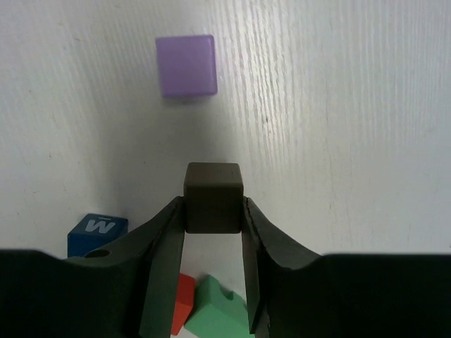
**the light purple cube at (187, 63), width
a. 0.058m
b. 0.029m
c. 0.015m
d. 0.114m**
b

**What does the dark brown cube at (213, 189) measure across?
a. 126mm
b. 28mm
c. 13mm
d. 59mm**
b

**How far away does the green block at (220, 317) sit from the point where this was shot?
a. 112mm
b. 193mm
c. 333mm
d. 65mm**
b

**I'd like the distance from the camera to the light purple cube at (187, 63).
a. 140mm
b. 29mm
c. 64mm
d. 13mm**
a

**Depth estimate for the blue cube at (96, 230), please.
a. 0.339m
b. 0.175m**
b

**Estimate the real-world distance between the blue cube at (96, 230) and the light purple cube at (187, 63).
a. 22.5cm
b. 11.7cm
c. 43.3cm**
b

